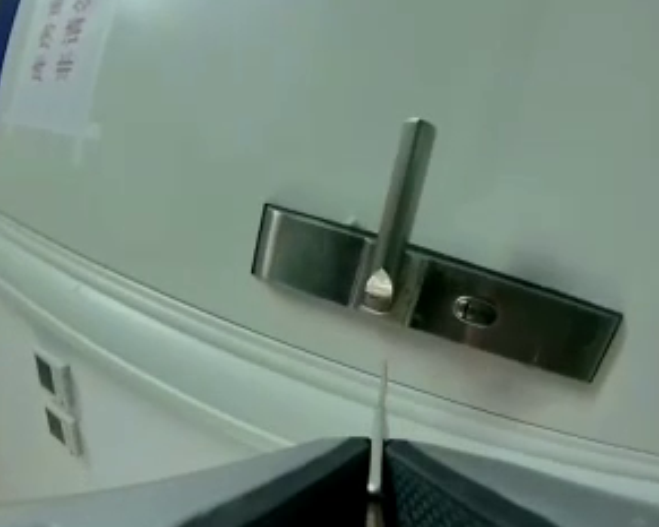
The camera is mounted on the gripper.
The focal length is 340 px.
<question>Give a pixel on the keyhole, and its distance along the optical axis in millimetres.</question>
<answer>(x=472, y=308), 256 mm</answer>
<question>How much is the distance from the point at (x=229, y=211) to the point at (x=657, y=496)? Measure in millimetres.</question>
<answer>545 mm</answer>
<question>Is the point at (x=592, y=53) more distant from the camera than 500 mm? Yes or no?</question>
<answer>No</answer>
